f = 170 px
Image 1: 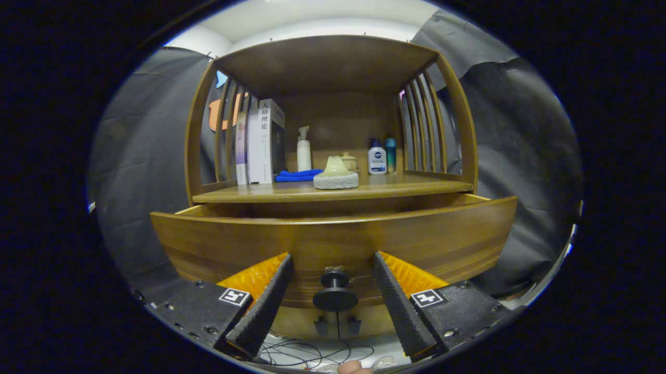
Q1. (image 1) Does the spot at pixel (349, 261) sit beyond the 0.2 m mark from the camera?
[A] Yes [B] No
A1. B

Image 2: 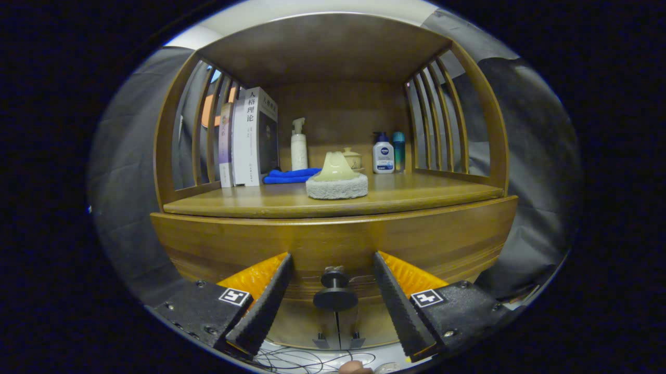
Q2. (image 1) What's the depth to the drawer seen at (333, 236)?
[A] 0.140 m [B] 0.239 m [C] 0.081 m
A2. A

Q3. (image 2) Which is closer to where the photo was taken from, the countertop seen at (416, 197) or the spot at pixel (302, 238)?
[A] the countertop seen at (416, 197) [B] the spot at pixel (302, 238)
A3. B

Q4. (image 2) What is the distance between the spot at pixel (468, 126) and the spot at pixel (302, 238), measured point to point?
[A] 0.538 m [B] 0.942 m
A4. B

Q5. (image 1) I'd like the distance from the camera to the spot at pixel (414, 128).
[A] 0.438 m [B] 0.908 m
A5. A

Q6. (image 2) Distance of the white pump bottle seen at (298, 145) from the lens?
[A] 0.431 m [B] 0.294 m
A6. A

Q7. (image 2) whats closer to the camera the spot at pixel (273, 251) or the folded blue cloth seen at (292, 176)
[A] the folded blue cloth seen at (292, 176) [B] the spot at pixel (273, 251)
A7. B

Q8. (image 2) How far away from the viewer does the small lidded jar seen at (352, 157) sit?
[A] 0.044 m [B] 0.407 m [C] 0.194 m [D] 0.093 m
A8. B

